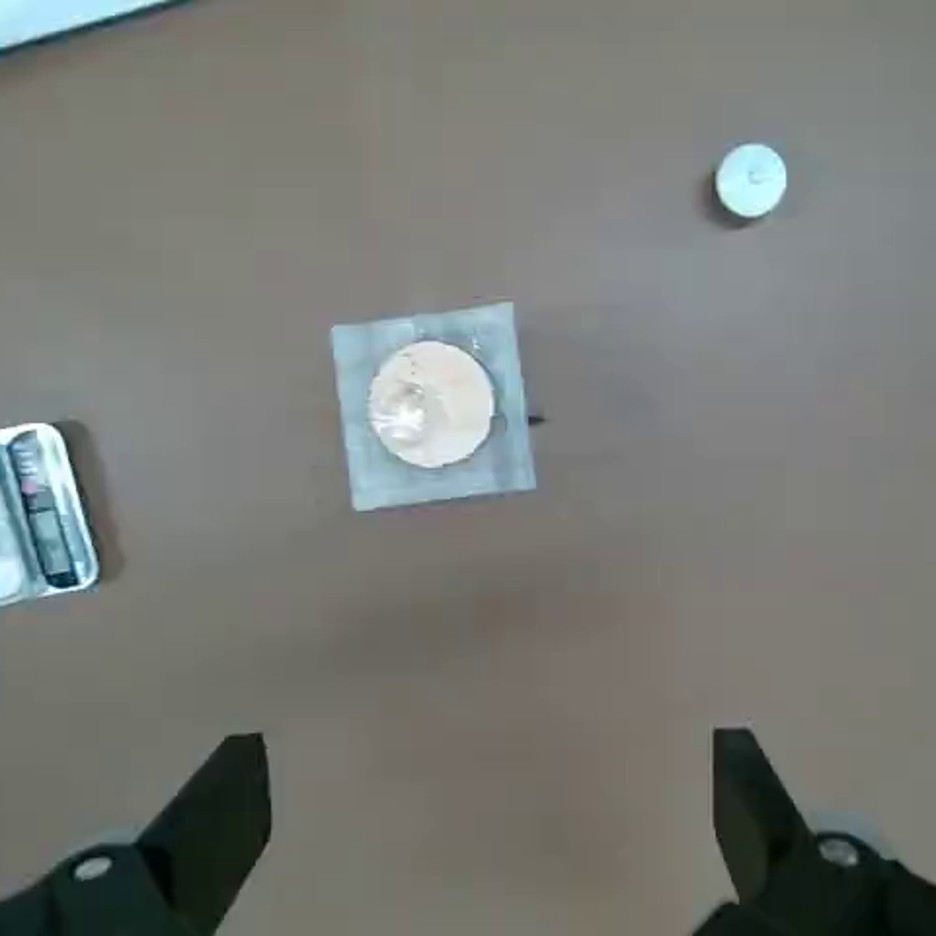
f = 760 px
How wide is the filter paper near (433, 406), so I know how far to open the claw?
Probably around 12.4 cm.
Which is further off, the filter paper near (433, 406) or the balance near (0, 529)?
Looks like the balance.
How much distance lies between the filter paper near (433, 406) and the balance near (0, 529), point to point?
My estimate is 42.4 cm.
